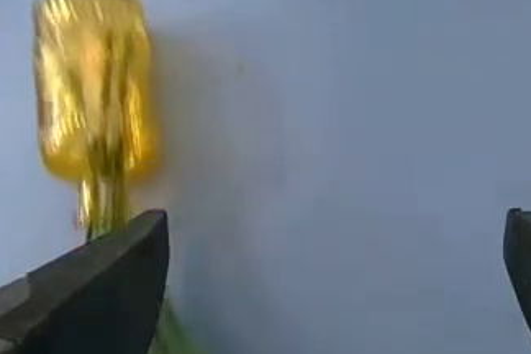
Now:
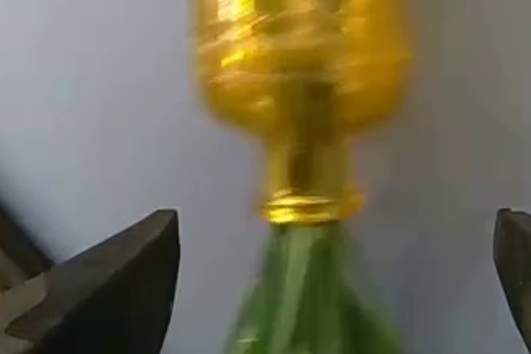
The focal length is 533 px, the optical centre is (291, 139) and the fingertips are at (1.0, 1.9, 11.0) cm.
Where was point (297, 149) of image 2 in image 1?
[98, 183]
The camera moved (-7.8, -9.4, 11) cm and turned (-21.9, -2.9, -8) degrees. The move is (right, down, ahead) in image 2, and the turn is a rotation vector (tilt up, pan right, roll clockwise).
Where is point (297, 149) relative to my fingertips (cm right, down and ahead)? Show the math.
In image 1: (98, 183)
Lens distortion: small
With the camera's turn undone = (98, 183) rotated by (21.9, 2.9, 8) degrees = (129, -51)
Shift in y = -51 − 149 = -200 px
Pixels from centre = -51 − 139 = -190 px
Depth = (focal length × move down − pixels from centre × move ahead) / shift = (533 × (-9.4) − (-190) × 11) / (-200) = (-5010.2 − (-2090)) / (-200) = -2920.2 / (-200) = 14.6 cm
Right of the camera = (x − centre x) × depth / focal length = (297 − 291) × 14.6 / 533 = 0.2 cm
Down from the camera = (y − centre y) × depth / focal length = (149 − 139) × 14.6 / 533 = 0.3 cm
Offset = (right, down, depth) − fingertips = (0.2, 0.3, 14.6) − (1.0, 1.9, 11.0) = (-0.8, -1.6, 3.6) cm
Between the fingers? no
